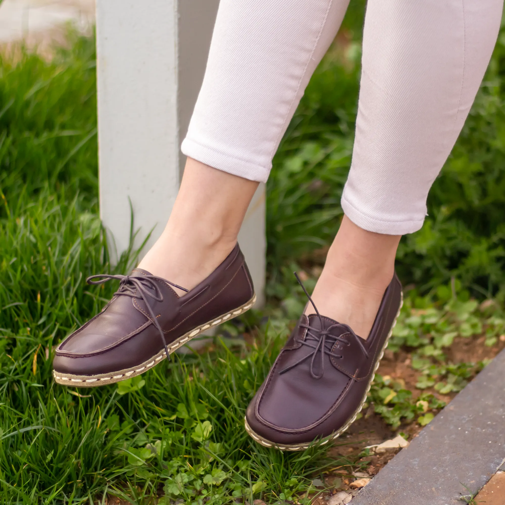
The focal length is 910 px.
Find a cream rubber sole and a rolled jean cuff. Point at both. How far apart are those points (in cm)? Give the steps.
Cream rubber sole: pixel (151, 361), depth ≈ 100.5 cm
Rolled jean cuff: pixel (224, 161), depth ≈ 98.6 cm
Offset in the image plane ≈ 23.3 cm
Depth offset = 100.5 - 98.6 = 1.9 cm
Distance = sqrt(offset in the image plane^2 + depth offset^2) = sqrt(23.3^2 + 1.9^2) = 23.4 cm
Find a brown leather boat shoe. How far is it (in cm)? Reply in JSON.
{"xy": [149, 322], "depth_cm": 100.6}
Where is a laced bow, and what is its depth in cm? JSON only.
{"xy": [322, 339], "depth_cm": 102.9}
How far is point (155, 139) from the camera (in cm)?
122.7
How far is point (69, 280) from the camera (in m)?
1.19
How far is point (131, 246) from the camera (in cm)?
126.2
